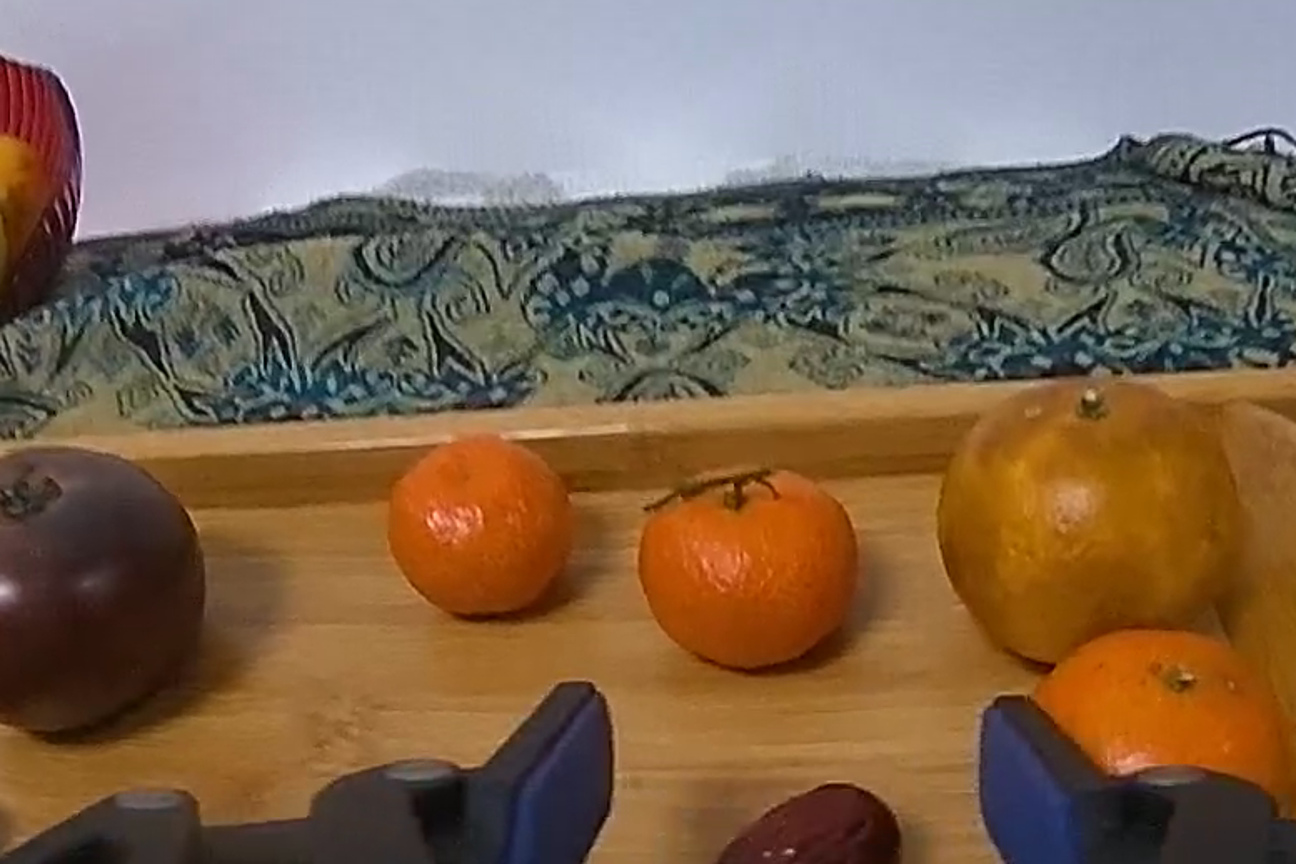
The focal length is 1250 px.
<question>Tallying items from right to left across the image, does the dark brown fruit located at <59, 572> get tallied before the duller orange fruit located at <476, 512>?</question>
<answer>No.</answer>
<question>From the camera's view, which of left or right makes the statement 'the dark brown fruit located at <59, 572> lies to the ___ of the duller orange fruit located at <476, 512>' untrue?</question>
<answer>Right.</answer>
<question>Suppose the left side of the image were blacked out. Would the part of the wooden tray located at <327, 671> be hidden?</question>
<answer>Yes.</answer>
